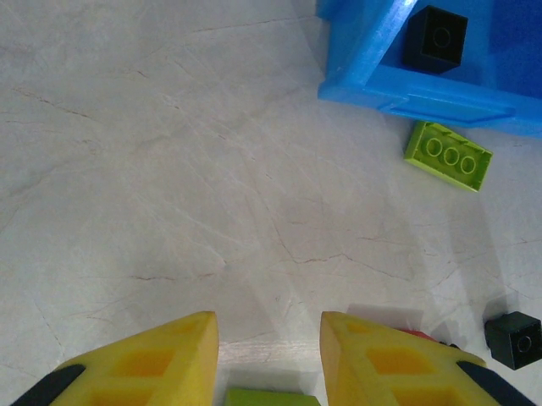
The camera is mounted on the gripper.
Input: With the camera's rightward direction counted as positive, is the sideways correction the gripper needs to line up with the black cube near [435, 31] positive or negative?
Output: positive
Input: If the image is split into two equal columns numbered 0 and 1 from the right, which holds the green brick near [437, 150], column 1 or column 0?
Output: column 0
